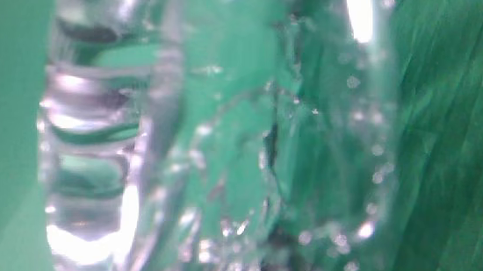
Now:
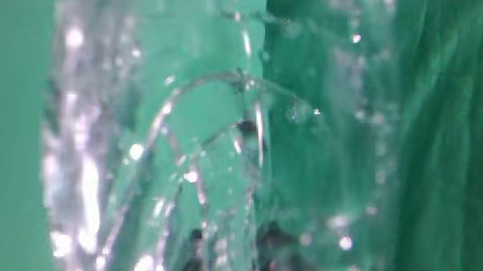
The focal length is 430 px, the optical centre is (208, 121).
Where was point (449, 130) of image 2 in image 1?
[404, 178]
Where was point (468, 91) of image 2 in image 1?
[429, 147]
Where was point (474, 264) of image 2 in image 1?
out of view
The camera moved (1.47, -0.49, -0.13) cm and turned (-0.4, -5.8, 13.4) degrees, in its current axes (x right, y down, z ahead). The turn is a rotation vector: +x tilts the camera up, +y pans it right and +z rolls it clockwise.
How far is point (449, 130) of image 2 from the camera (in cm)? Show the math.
In image 1: (404, 178)
Lens distortion: small
Without the rotation = (404, 178) rotated by (0.4, 5.8, -13.4) degrees = (467, 123)
Parallax in x = 467 - 449 = 18 px
Pixels from centre = 467 - 208 = 259 px
Depth = (focal length * move right - pixels from centre * move ahead) / parallax = (430 * 1.47 - 259 * (-0.13)) / 18 = (632.1 - (-33.67)) / 18 = 665.77 / 18 = 37.0 cm
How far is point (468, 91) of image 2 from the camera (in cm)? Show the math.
In image 1: (429, 147)
Lens distortion: small
Without the rotation = (429, 147) rotated by (0.4, 5.8, -13.4) degrees = (487, 85)
Parallax in x = 487 - 468 = 19 px
Pixels from centre = 487 - 208 = 279 px
Depth = (focal length * move right - pixels from centre * move ahead) / parallax = (430 * 1.47 - 279 * (-0.13)) / 19 = (632.1 - (-36.27)) / 19 = 668.37 / 19 = 35.2 cm
